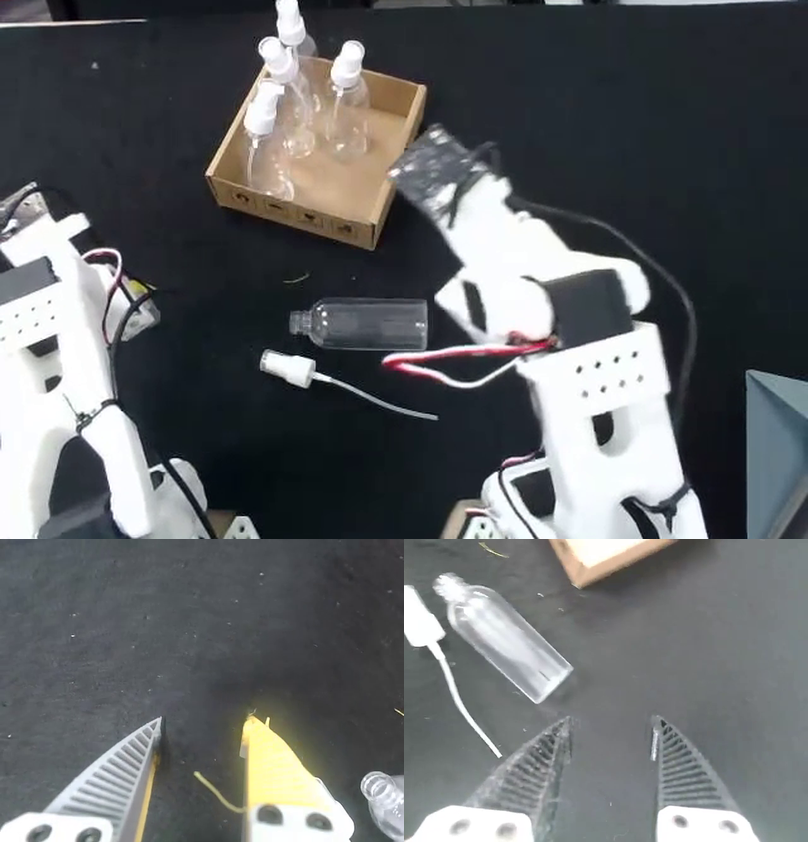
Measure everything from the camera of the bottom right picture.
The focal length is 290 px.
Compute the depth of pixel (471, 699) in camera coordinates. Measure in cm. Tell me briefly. Relative to the camera, pixel (471, 699) sits at a depth of 23.8 centimeters.
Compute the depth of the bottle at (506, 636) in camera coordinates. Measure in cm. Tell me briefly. Relative to the camera, the bottle at (506, 636) sits at a depth of 22.9 centimeters.
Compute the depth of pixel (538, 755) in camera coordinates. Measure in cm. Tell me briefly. Relative to the camera, pixel (538, 755) sits at a depth of 10.5 centimeters.
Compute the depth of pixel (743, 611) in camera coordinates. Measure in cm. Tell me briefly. Relative to the camera, pixel (743, 611) sits at a depth of 28.3 centimeters.
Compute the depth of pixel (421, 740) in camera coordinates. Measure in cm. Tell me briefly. Relative to the camera, pixel (421, 740) sits at a depth of 23.3 centimeters.
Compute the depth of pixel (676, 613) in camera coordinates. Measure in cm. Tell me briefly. Relative to the camera, pixel (676, 613) sits at a depth of 27.0 centimeters.
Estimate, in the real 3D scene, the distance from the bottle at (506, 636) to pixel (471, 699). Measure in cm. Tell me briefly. The vector from the bottle at (506, 636) to pixel (471, 699) has a length of 6.0 centimeters.
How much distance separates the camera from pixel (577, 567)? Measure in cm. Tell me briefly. Relative to the camera, pixel (577, 567) sits at a depth of 21.7 centimeters.
